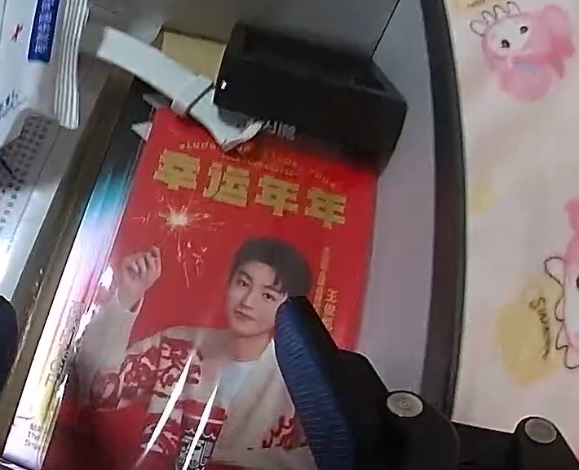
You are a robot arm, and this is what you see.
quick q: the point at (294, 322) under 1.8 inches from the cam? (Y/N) N
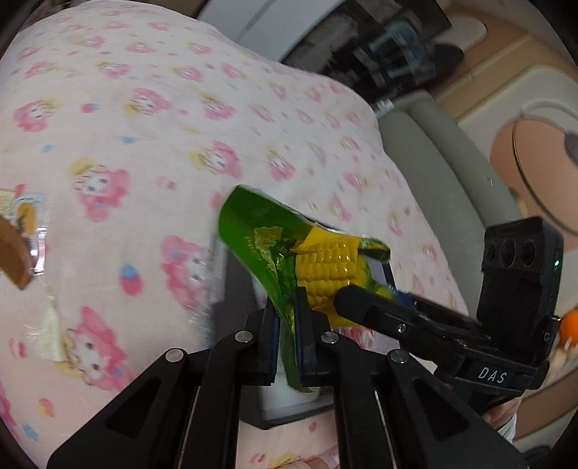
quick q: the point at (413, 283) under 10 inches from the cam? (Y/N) N
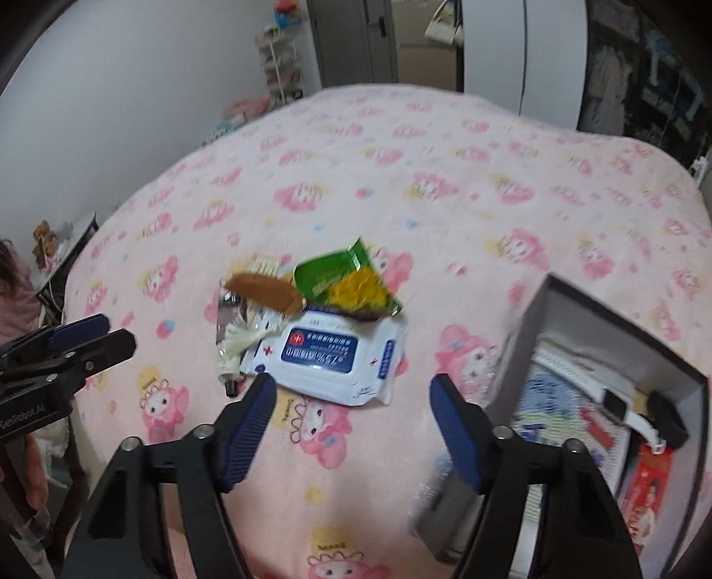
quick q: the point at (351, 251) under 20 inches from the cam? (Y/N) Y
